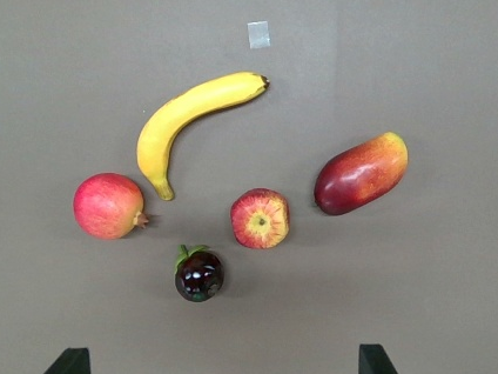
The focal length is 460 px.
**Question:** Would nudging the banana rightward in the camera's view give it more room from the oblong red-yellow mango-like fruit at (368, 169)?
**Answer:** no

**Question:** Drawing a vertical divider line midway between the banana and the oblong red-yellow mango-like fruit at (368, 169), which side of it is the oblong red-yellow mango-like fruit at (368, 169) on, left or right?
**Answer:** right

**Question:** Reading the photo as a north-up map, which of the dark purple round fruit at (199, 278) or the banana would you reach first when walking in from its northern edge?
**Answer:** the banana

